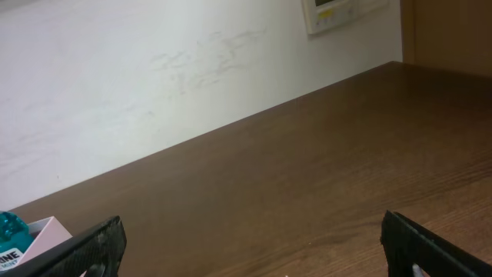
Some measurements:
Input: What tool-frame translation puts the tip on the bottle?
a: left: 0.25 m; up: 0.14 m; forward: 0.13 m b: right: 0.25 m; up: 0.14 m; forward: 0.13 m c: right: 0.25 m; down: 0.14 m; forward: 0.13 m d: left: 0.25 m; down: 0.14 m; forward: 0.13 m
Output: d
